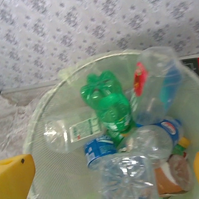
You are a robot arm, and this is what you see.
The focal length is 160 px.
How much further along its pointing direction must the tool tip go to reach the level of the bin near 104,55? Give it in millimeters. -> Looks like 205 millimeters.
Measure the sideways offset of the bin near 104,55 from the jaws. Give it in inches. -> It's 0.5 inches left.
